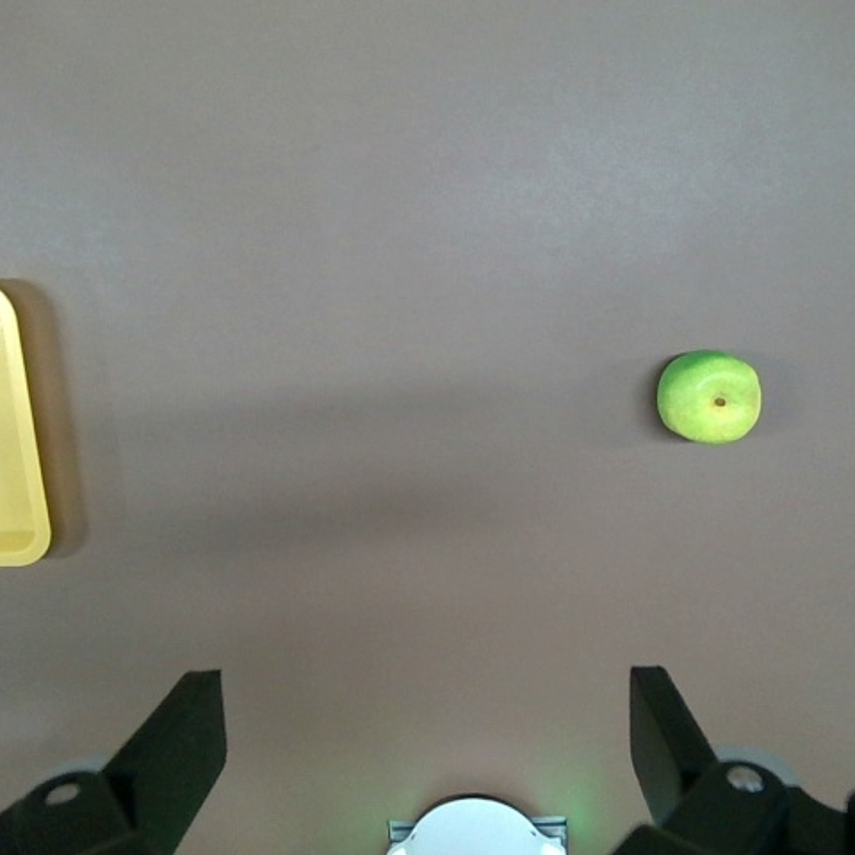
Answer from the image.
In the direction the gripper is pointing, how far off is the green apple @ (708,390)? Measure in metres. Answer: 0.39 metres.
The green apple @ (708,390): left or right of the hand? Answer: Confirmed: right.
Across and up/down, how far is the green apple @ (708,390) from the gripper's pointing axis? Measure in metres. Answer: It's 0.20 metres right and 0.05 metres up in the gripper's frame.
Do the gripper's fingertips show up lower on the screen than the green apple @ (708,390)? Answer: Yes.
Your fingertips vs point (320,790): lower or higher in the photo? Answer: In the photo, the fingertips appear higher than point (320,790).
